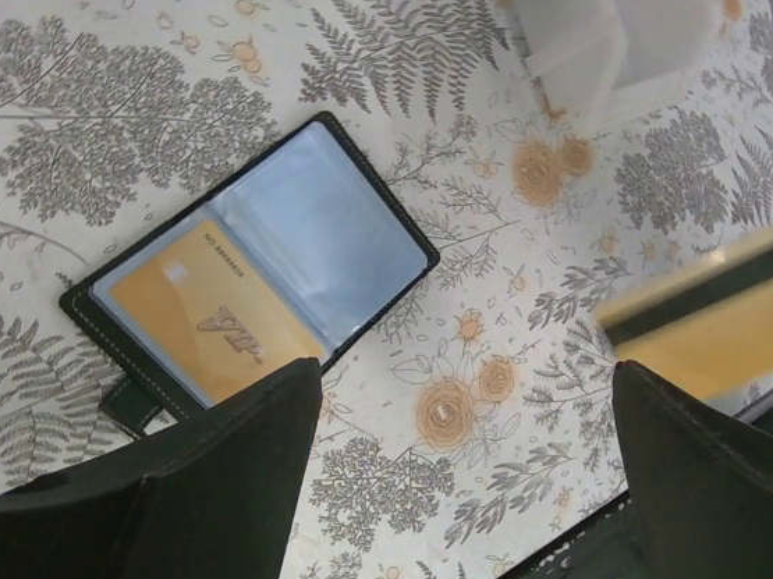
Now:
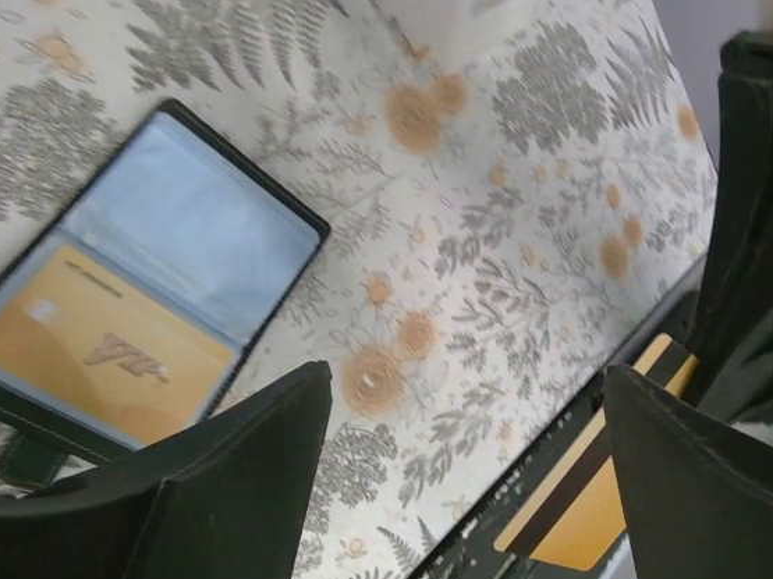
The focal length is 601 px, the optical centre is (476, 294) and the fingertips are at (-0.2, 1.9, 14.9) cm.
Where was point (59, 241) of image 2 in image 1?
[204, 215]
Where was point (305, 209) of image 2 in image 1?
[420, 234]
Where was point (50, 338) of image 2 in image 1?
[176, 299]
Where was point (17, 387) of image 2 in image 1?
[137, 335]
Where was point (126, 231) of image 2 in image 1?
[260, 219]
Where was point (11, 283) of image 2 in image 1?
[157, 242]
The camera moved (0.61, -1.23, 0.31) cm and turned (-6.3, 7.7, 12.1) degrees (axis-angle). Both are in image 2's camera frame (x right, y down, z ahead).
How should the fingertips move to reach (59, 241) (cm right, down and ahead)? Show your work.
Match in image 1: (204, 215)
Lens distortion: small
Corrected for the turn = (204, 215) rotated by (6.3, -7.7, -12.1) degrees = (75, 212)
Disparity in y = 212 - 241 = -29 px
Pixels from centre = 212 - 294 = -82 px
Depth = (focal length * move down - pixels from centre * move ahead) / disparity = (601 * (-1.23) - (-82) * 0.31) / (-29) = (-739.23 - (-25.42)) / (-29) = -713.81 / (-29) = 24.6 cm
Right of the camera ~ -17.3 cm
Down from the camera ~ -2.2 cm
Offset = (right, down, depth) - fingertips = (-17.3, -2.2, 24.6) - (-0.2, 1.9, 14.9) = (-17.1, -4.1, 9.7) cm
Would closing now pinch that exact spot? no
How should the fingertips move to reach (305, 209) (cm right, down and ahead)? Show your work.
Match in image 1: (420, 234)
Lens distortion: small
Corrected for the turn = (420, 234) rotated by (6.3, -7.7, -12.1) degrees = (317, 187)
Disparity in y = 187 - 209 = -22 px
Pixels from centre = 187 - 294 = -107 px
Depth = (focal length * move down - pixels from centre * move ahead) / disparity = (601 * (-1.23) - (-107) * 0.31) / (-22) = (-739.23 - (-33.17)) / (-22) = -706.06 / (-22) = 32.1 cm
Right of the camera = (x - centre x) * depth / focal length = (305 - 476) * 32.1 / 601 = -9.1 cm
Down from the camera = (y - centre y) * depth / focal length = (209 - 294) * 32.1 / 601 = -4.5 cm
Offset = (right, down, depth) - fingertips = (-9.1, -4.5, 32.1) - (-0.2, 1.9, 14.9) = (-8.9, -6.4, 17.2) cm
Would closing now pinch that exact spot? no
